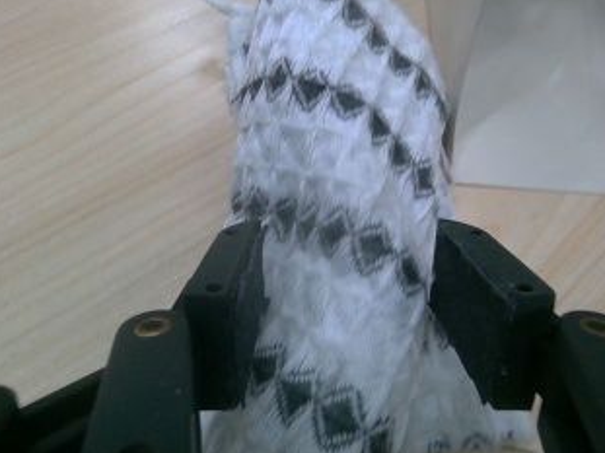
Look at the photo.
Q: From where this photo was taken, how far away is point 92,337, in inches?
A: Estimated at 4.8 in.
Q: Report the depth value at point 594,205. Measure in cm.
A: Roughly 14.4 cm.
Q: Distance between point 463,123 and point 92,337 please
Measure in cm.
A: 14.6 cm or so.
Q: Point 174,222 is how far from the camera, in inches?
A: It's roughly 5.5 in from the lens.
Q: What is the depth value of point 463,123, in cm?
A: Roughly 16.0 cm.
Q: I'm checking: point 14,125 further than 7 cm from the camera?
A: yes
